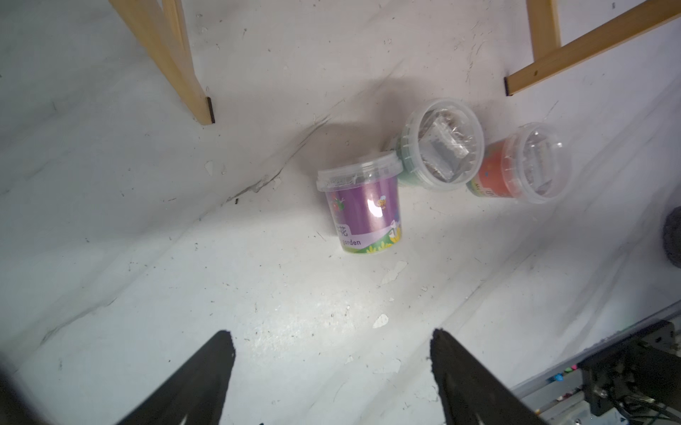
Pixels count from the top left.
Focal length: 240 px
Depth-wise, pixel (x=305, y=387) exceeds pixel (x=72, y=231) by 46 mm.
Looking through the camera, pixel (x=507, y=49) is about 292 mm away.
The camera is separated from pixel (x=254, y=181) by 210 mm.
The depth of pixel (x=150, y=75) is 189 mm.
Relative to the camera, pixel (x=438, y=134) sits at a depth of 194 mm.
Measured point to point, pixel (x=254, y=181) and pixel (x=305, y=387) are 182 mm apart.
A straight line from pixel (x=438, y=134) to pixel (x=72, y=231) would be 285 mm long.
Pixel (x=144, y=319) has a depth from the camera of 187 mm.
